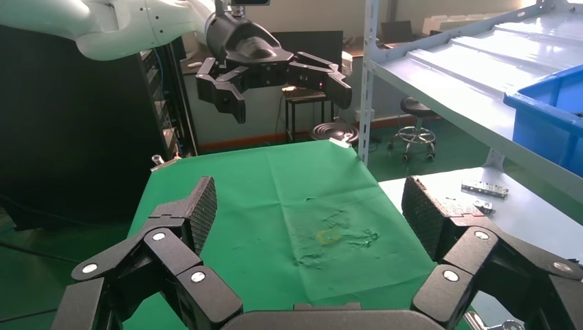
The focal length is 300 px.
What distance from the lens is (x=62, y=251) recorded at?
1.63 meters

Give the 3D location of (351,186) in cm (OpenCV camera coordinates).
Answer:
(13.8, 4.3, 71.3)

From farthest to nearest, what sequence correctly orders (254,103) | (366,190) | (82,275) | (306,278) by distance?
(254,103)
(366,190)
(306,278)
(82,275)

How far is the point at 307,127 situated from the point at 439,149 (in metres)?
0.98

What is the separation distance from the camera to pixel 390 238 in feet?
1.88

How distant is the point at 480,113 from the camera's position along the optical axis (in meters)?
0.41

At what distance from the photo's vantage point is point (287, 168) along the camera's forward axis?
790mm

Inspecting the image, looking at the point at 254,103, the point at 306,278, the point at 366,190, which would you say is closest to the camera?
the point at 306,278

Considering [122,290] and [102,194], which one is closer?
[122,290]

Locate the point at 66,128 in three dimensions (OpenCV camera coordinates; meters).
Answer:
(-1.120, -0.198, 1.463)

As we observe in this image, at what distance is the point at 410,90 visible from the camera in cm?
53.0

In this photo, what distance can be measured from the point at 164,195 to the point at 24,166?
134.5cm

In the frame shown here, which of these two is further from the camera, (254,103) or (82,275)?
(254,103)

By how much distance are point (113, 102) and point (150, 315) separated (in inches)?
51.31

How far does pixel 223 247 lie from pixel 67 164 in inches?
57.21

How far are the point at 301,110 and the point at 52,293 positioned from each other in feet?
5.99

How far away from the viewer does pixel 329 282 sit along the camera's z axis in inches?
19.47

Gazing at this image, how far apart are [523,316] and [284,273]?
0.45 metres

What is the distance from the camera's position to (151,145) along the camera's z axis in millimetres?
1582

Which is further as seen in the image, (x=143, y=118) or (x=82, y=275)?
(x=143, y=118)

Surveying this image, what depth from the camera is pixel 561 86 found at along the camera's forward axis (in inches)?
13.37

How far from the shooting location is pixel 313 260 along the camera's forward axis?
53.4cm

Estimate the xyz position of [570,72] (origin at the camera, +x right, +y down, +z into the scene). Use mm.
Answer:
(312, -108, 335)
